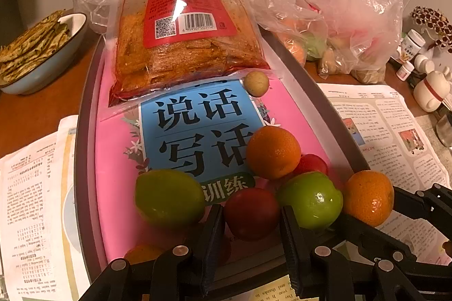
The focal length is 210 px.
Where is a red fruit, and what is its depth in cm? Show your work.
Location: (251, 210)
Edges: (228, 225), (276, 201)
Span in pixels = sqrt((276 - 228)**2 + (225 - 201)**2) = 54 px
True span ~ 3.0 cm
Distance from the camera = focal length * true span / span in pixels = 210 * 3.0 / 54 = 11.7 cm
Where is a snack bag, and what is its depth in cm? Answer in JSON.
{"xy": [185, 28], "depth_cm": 16.2}
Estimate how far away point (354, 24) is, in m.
0.215
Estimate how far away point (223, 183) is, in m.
0.162
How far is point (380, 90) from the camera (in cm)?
31.0
